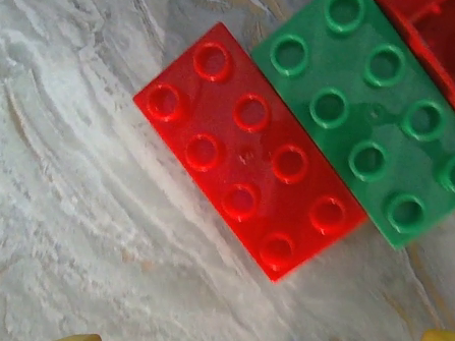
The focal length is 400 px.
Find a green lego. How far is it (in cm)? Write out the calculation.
Pixel: (339, 63)
Edge pixels: (300, 12), (447, 213)
Size in pixels = √((447 − 300)² + (213 − 12)²) = 249 px
Physical size ≈ 6.2 cm
Depth = focal length × physical size ÷ size in pixels = 400 × 6.2 ÷ 249 = 10.0 cm
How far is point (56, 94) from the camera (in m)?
0.13
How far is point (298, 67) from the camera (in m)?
0.10
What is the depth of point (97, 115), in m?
0.13
